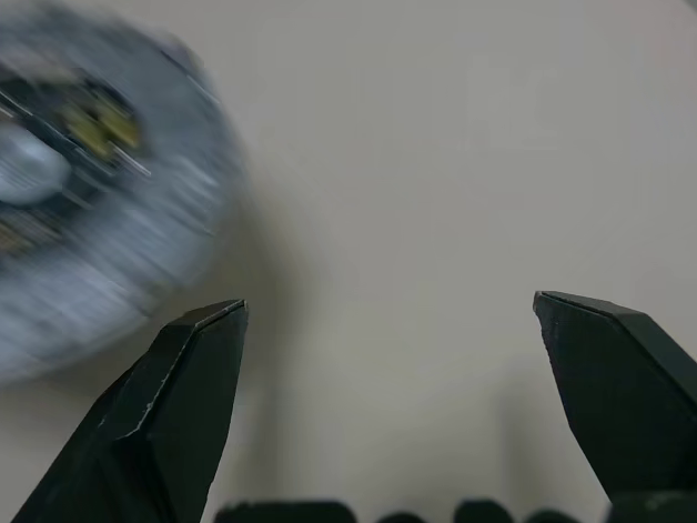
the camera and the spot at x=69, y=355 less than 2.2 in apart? No
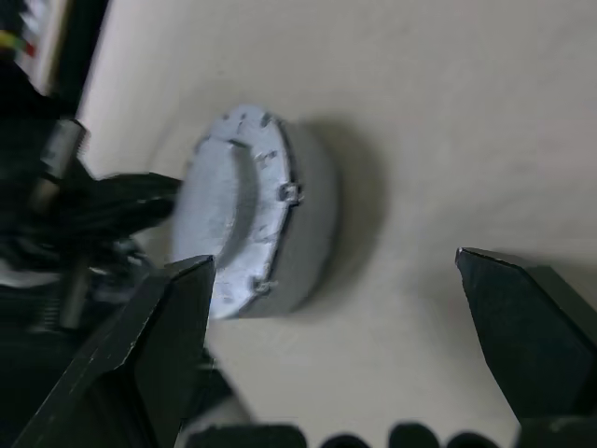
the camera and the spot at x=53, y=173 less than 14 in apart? Yes
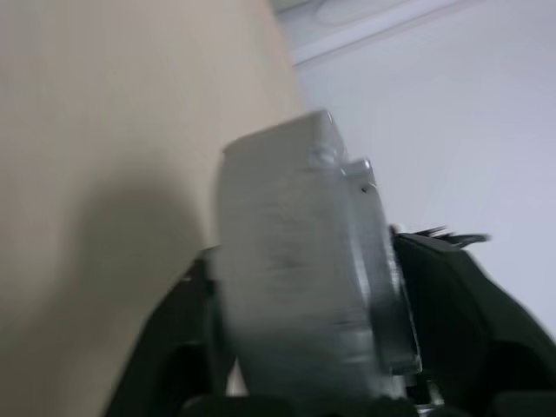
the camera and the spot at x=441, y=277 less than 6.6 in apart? Yes
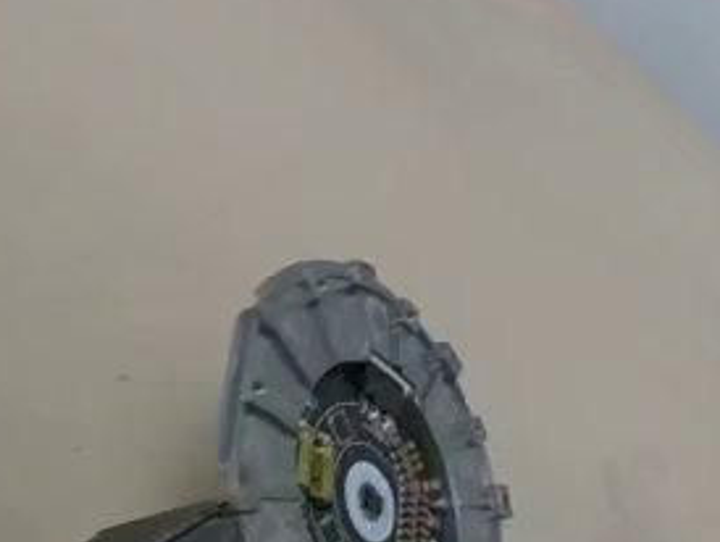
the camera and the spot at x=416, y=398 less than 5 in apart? No
